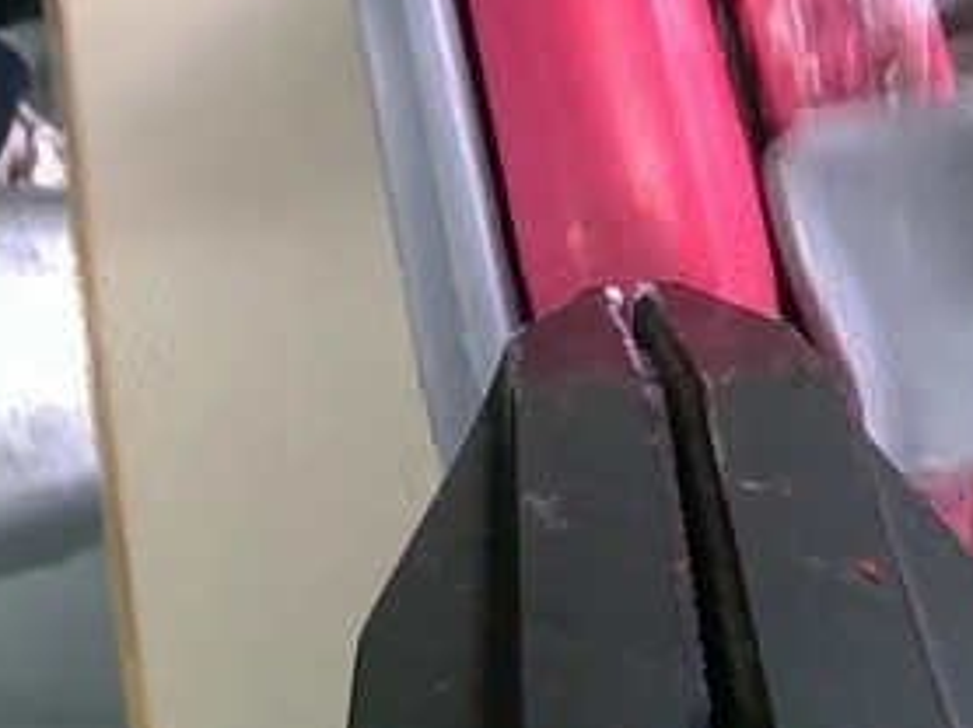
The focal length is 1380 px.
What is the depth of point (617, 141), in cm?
11.7
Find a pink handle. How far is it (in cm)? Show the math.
Location: (600, 12)
Opposite edges: (474, 49), (711, 3)
Span in the image = √((711 − 474)² + (49 − 3)²) = 241 px
Actual span ≈ 2.2 cm
Distance from the camera = focal length × actual span / span in the image = 1380 × 2.2 / 241 = 12.6 cm
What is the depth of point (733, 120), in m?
0.122
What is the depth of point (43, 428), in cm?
29.5
